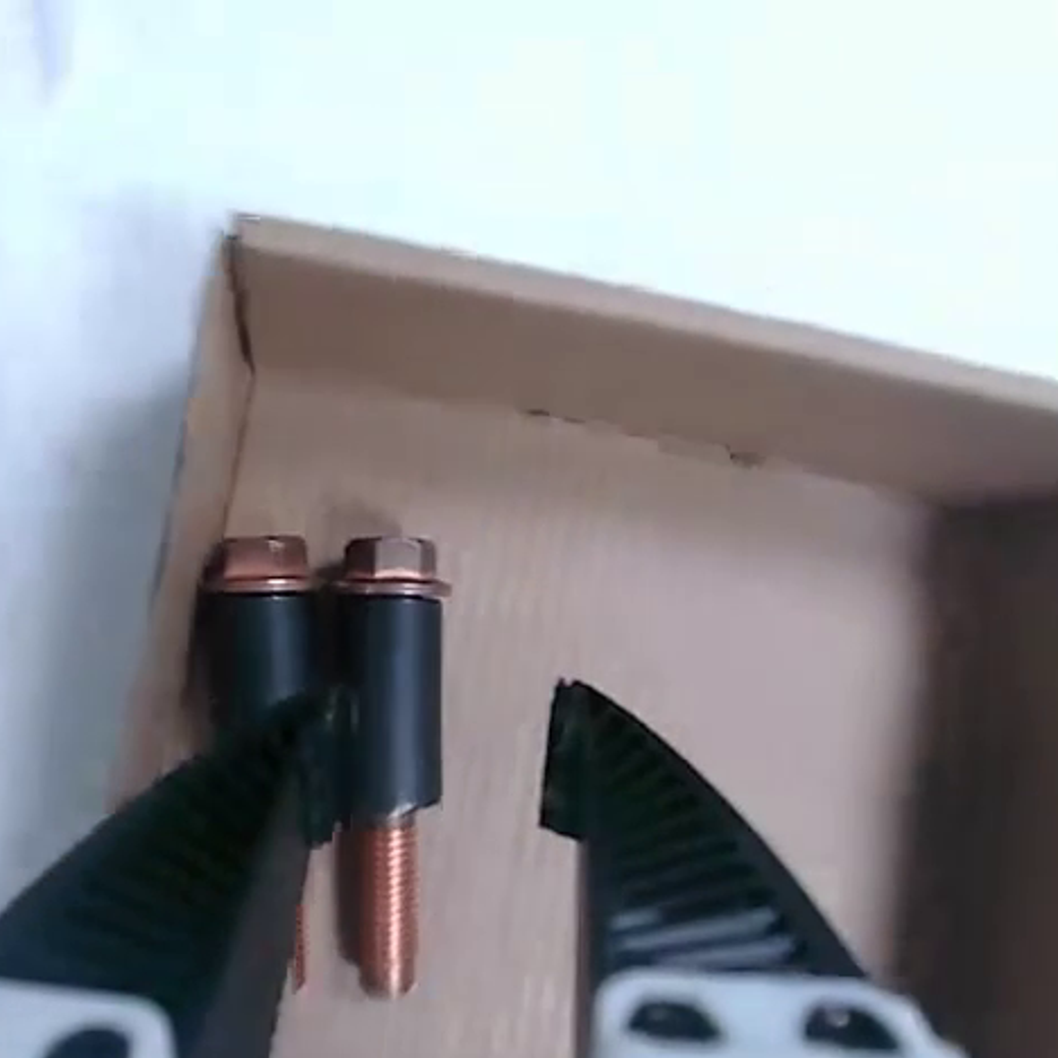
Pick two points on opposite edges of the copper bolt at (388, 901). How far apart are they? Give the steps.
Real size ≈ 2.8 cm
Edges: (387, 824), (390, 996)
Size in the image = √((390 - 387)² + (996 - 824)²) = 172 px
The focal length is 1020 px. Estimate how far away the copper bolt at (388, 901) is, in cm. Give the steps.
Distance from the camera = focal length · real size / size in the image = 1020 · 2.8 / 172 = 16.6 cm
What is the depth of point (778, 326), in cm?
13.2
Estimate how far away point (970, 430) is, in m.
0.149
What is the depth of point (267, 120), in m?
0.175
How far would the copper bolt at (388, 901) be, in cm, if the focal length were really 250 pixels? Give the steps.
Distance from the camera = focal length · real size / size in the image = 250 · 2.8 / 172 = 4.1 cm
